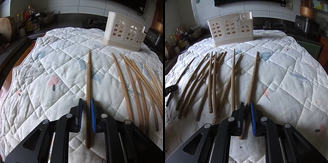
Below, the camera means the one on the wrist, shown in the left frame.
<question>How much distance separates the camera from the spot at (127, 103)? In mm, please. Roughly is fine. Format: JSON</question>
<answer>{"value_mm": 123}</answer>
<question>Measure the spot at (32, 49) to the quilted white cloth @ (56, 60), straight line. In mm, please. Roughly is fine. Format: JSON</question>
<answer>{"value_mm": 157}</answer>
<question>What's the spatial distance between the spot at (127, 103) and the spot at (130, 89)? In mm, please. Roughly is fine. Format: JSON</question>
<answer>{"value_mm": 43}</answer>
